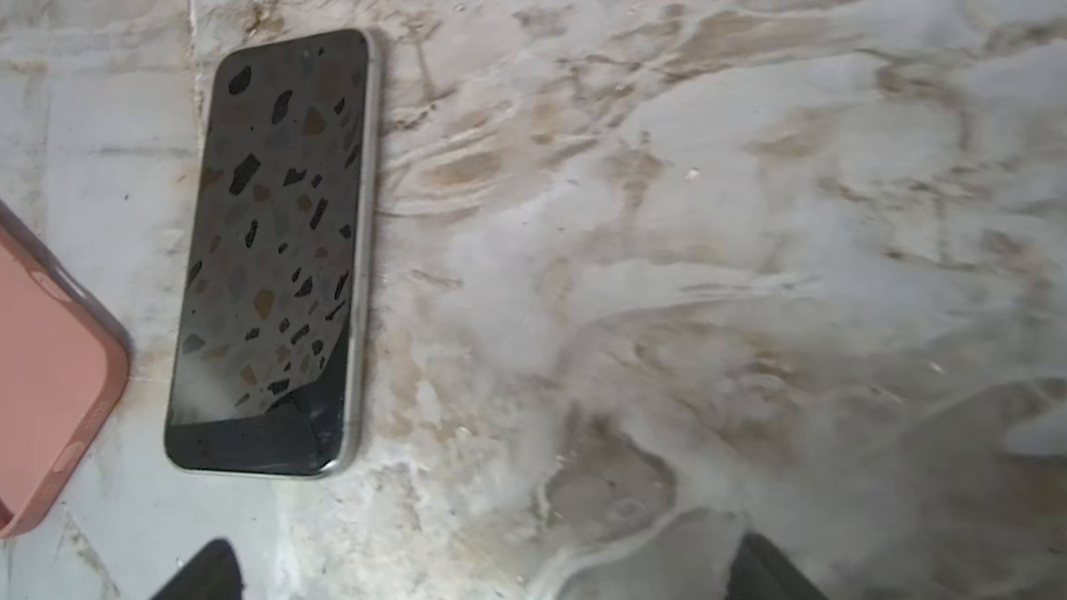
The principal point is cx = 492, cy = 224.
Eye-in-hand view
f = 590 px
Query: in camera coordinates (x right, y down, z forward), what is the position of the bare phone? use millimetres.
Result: (-74, 9, 205)
